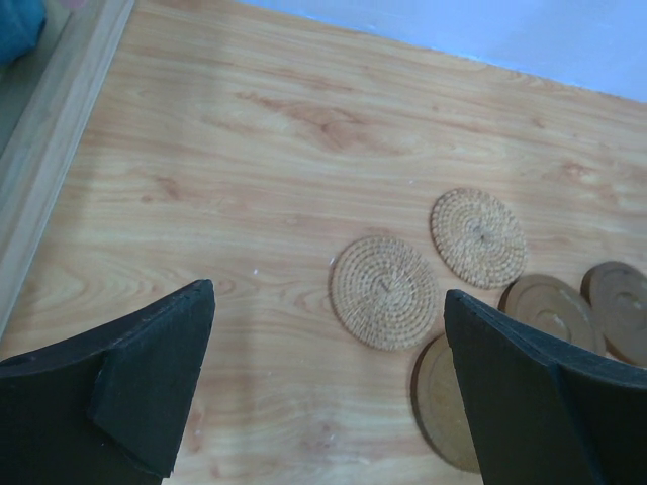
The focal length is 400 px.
Q: how much deeper in the frame is the surface at (429, 26) than the surface at (21, 165)
Give it in mm. Just the number.
A: 223
Q: Camera-wise, the surface at (195, 209) or the surface at (188, 342), which is closer?
A: surface at (188, 342)
Q: If you stretched a string from the surface at (429, 26) straight to the surface at (440, 224), how long would it be? Give it in mm. Just the number.
A: 256
